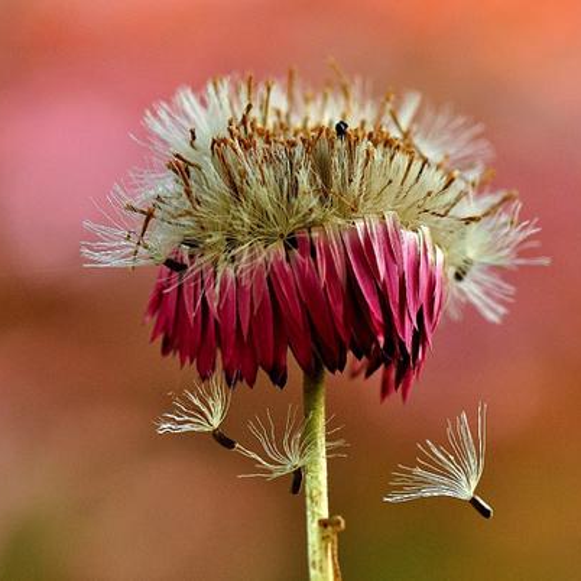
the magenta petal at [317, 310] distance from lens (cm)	14.6
